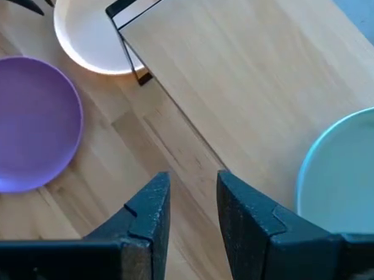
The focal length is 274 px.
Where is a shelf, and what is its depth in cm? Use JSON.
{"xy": [256, 77], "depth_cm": 27.3}
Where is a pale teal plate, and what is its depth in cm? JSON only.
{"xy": [366, 169], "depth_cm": 26.2}
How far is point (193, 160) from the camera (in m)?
0.412
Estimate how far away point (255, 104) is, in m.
0.269
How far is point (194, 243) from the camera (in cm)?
39.9
